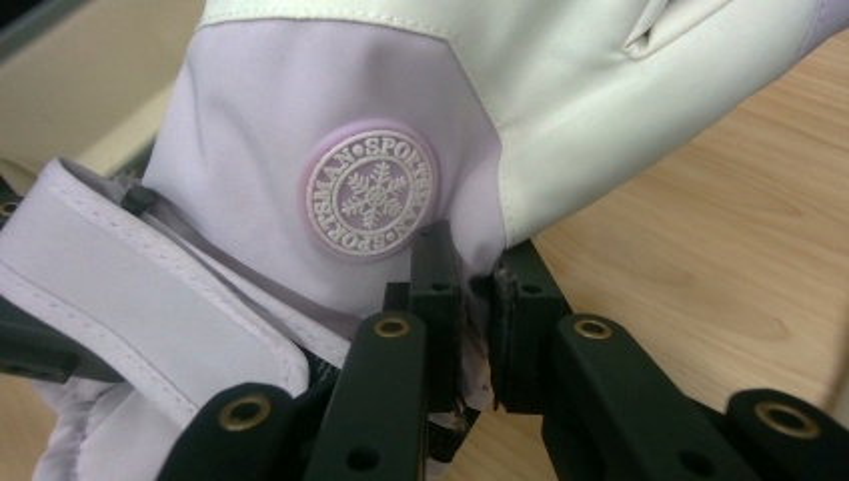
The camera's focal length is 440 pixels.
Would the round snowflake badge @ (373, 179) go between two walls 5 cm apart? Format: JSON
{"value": true}
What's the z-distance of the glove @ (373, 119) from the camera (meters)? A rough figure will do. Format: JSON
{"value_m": 0.08}
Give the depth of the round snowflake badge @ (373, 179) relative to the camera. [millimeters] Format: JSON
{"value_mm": 88}
